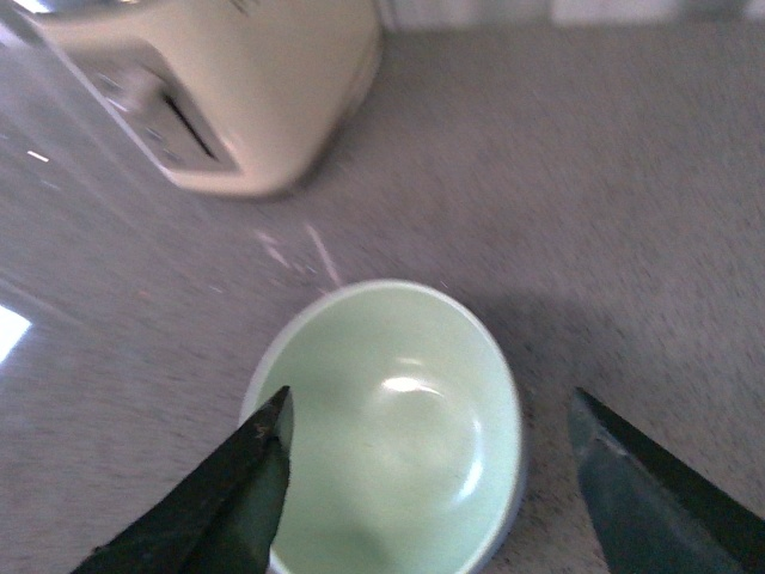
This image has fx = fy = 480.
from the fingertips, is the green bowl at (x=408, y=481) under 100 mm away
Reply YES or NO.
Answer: NO
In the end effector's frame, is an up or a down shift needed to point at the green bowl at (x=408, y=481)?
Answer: down
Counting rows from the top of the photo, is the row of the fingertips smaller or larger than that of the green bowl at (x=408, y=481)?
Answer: smaller
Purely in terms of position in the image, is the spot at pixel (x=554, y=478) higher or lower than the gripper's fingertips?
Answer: lower
